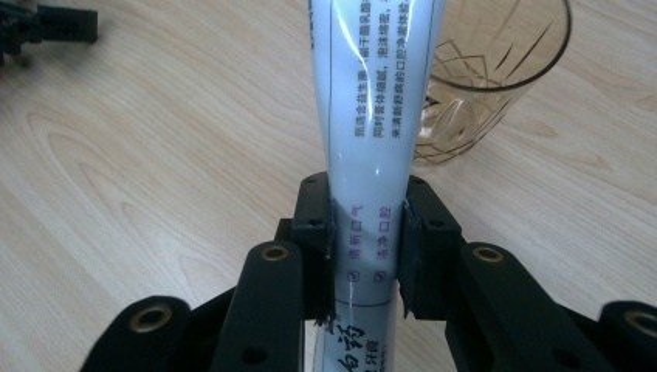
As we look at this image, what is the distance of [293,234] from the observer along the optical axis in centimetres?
7.7

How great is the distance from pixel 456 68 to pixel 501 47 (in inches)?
1.66

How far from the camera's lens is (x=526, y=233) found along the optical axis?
21.3 centimetres

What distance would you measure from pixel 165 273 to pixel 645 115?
34.2 cm

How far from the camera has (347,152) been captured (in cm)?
8.0

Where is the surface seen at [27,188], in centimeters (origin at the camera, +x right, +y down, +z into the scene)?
(-22.0, 0.2, 24.5)

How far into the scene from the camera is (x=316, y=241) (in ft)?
0.251

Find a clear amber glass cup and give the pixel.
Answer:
(496, 70)

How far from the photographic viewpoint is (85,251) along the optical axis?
0.748ft

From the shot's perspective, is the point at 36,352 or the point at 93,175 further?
the point at 93,175

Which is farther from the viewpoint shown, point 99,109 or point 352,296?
point 99,109

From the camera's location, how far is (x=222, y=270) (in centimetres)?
21.9

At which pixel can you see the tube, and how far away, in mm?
(380,93), 74 mm

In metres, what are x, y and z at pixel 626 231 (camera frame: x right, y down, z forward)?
(0.187, 0.029, 0.210)

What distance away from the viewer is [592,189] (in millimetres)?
218

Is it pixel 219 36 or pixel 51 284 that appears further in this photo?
pixel 219 36

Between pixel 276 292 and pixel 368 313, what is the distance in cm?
4.1

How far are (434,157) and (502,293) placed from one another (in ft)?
0.539

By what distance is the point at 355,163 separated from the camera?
0.081 meters
